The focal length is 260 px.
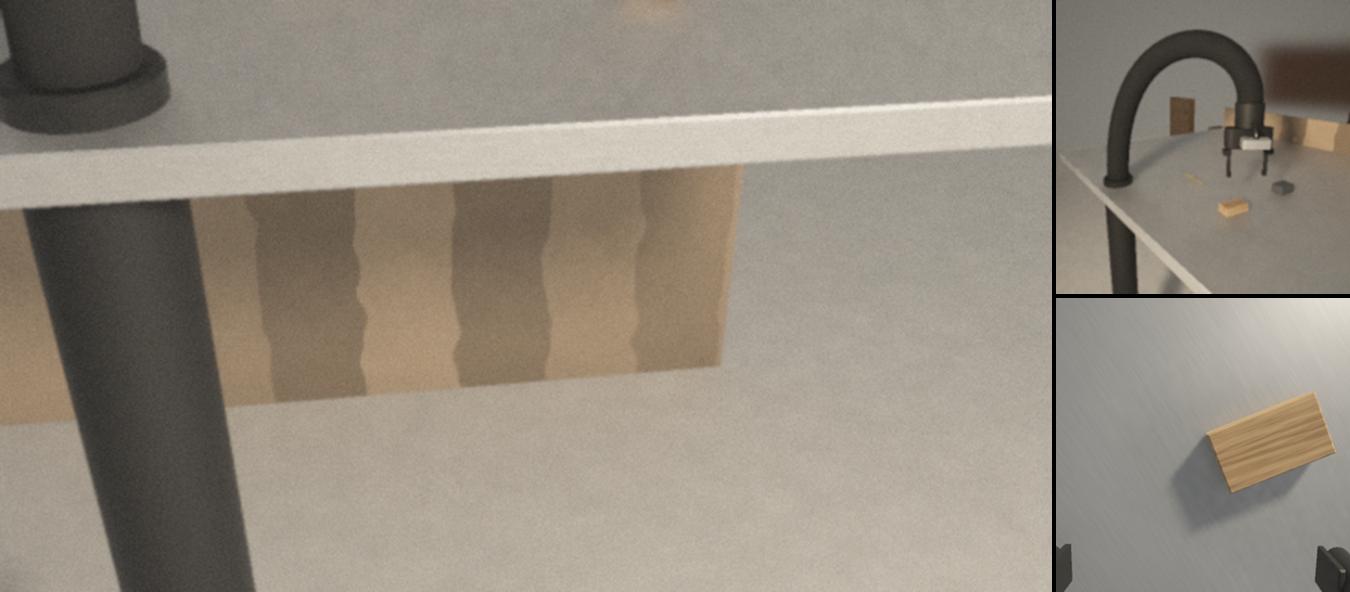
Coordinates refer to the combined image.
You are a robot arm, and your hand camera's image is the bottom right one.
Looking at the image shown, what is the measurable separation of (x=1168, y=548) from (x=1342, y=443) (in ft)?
0.442

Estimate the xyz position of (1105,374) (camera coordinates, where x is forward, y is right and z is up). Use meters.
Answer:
(0.165, -0.061, 0.044)

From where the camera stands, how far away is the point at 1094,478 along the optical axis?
0.171 meters

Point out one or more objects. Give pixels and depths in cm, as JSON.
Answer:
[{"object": "block", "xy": [1271, 442], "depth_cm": 14.8}]

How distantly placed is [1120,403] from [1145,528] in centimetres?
8.3

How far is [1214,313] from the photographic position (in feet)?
0.531

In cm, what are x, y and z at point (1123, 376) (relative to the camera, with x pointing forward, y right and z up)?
(16.5, -5.0, 4.3)

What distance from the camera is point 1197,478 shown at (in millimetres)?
171

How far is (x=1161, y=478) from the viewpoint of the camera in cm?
17.1

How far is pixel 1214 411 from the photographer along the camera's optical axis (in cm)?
16.7

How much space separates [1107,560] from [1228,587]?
83mm

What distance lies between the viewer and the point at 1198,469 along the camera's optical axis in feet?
0.560

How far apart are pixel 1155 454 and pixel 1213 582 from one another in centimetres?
9.6

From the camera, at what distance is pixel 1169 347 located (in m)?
0.164

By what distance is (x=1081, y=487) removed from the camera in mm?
172
